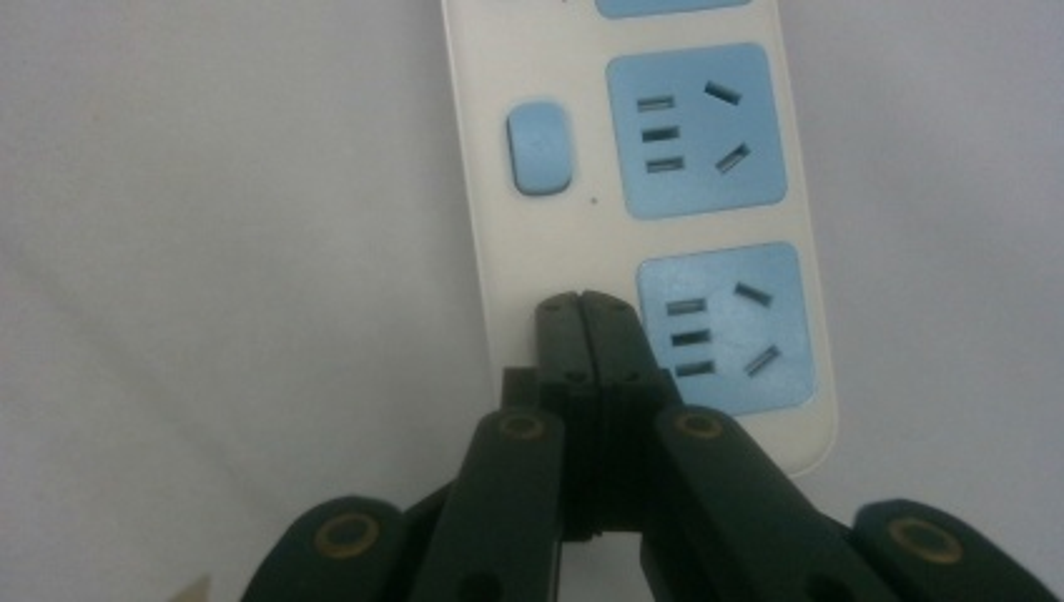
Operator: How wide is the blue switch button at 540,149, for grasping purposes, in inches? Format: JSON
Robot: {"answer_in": 0.5}
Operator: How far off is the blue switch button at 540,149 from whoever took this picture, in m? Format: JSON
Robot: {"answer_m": 0.108}
